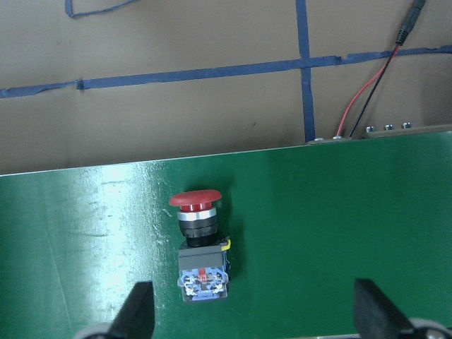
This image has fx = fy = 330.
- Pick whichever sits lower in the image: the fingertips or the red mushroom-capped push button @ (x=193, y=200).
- the fingertips
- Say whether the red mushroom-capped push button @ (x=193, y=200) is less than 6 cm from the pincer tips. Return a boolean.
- false
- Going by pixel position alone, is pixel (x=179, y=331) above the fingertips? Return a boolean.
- false
